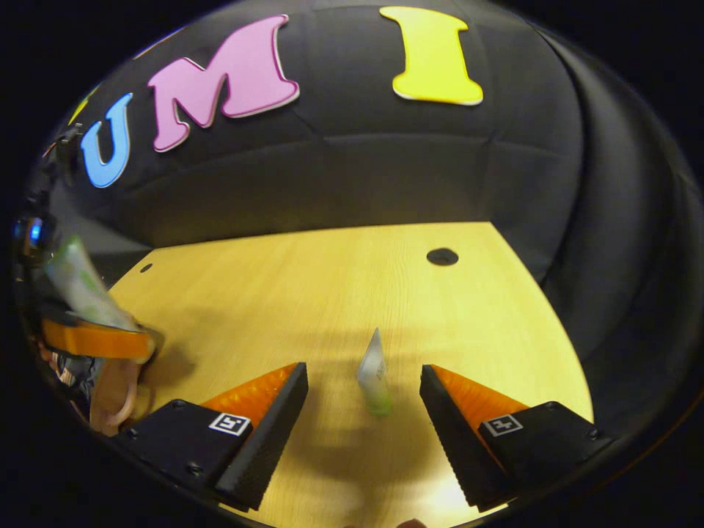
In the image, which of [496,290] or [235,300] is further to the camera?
[235,300]

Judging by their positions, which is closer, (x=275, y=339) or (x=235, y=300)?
(x=275, y=339)

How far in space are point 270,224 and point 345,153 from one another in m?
0.278

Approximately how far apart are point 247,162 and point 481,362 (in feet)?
1.878

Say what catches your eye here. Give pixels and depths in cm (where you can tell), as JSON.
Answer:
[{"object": "small tube", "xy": [374, 372]}, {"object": "table", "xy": [300, 292], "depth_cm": 37.3}]

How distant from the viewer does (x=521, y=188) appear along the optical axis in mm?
428

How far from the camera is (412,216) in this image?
53.0 cm

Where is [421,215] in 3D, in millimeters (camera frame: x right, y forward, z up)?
(164, 527, 130)

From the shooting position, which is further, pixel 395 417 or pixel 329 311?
pixel 329 311

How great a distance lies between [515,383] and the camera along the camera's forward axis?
180 millimetres

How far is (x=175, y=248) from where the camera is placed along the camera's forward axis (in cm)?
61.8

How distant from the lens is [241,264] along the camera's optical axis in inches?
18.86

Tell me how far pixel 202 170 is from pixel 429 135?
0.506 meters

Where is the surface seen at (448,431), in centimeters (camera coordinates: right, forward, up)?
(4.4, 7.5, -8.9)

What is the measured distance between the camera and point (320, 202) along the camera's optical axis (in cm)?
51.2

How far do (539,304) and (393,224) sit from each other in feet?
1.246

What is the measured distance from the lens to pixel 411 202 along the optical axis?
0.500 metres

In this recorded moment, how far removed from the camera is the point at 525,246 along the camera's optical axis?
21.78 inches
